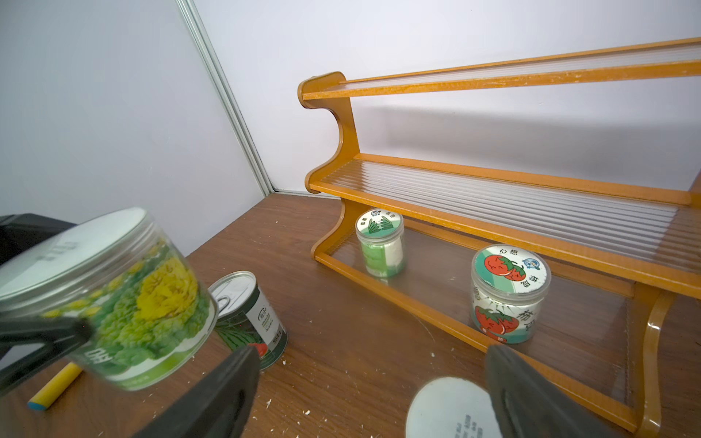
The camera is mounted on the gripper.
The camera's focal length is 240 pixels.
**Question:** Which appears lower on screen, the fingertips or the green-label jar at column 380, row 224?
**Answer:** The fingertips are lower in the photo.

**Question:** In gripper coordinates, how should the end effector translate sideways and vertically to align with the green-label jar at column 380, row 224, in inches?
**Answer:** You'd move 1.3 inches right and 4.0 inches down.

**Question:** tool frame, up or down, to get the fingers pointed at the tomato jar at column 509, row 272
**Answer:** It's down.

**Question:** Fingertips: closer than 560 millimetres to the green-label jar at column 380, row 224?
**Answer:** yes

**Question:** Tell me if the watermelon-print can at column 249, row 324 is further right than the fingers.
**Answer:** no

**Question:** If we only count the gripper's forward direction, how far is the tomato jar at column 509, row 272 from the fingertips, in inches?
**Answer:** Around 6.8 inches forward.

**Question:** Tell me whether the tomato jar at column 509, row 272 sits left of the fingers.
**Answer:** no

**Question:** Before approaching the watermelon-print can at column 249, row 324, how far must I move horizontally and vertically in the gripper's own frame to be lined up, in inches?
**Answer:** Shift 5.8 inches left and 6.7 inches down.

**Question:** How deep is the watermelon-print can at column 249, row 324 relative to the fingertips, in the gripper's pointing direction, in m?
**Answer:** Close to 0.168 metres.

